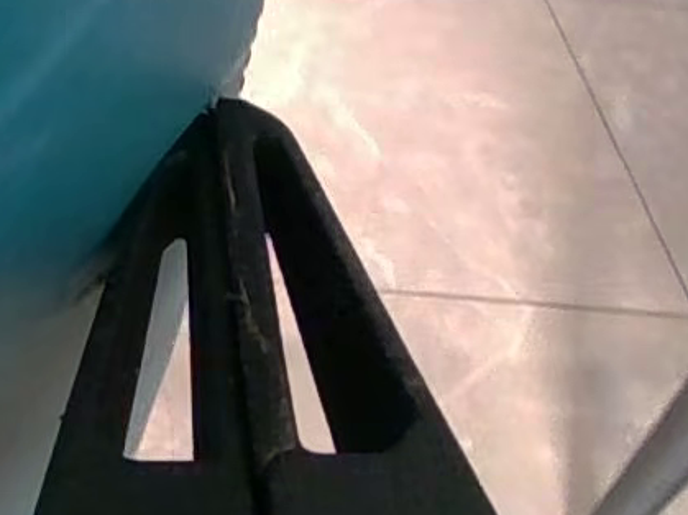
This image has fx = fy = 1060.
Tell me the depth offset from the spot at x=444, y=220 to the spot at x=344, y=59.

~18.3 cm

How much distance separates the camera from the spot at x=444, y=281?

~114.7 cm

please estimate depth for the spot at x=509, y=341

~110.7 cm

